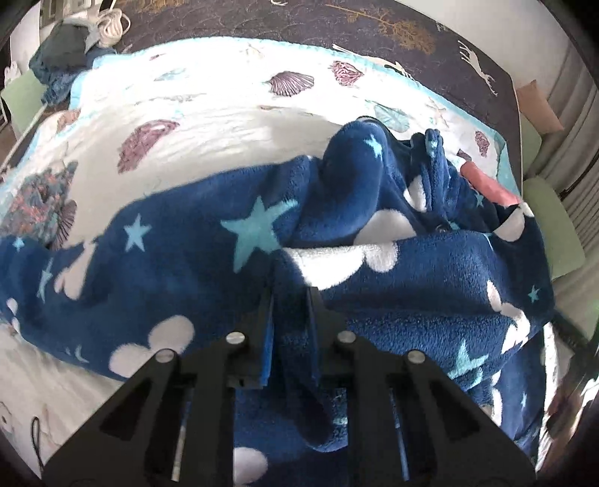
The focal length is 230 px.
distance from camera to the white seashell quilt near 210,109	31.0 cm.
pixel 415,394 or pixel 294,203 farther away	Pixel 294,203.
the navy fleece garment near 210,262 depth value	13.3 cm.
larger camera distance pixel 388,78 or pixel 110,324	Pixel 388,78.
line length the white seashell quilt near 210,109 to the navy fleece garment near 210,262	29.2 cm.
camera depth of pixel 211,290	12.5 cm.
